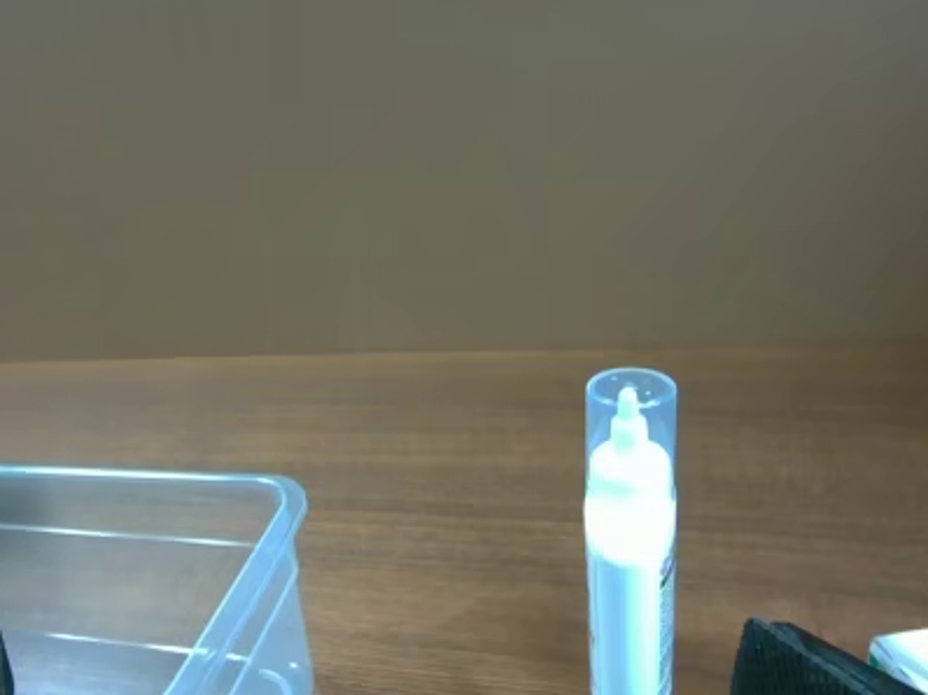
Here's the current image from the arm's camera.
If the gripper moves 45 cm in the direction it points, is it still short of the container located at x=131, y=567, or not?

no

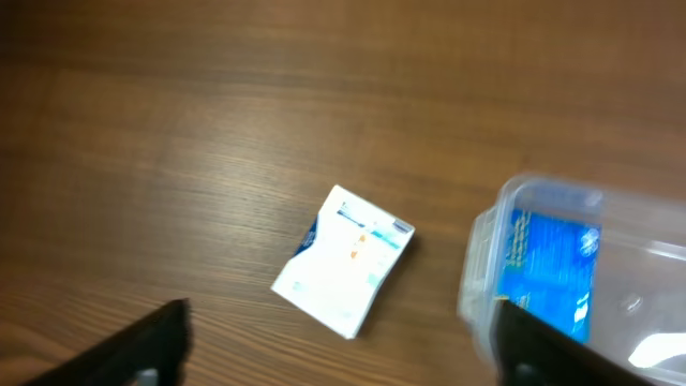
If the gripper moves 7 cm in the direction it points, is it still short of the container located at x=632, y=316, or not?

yes

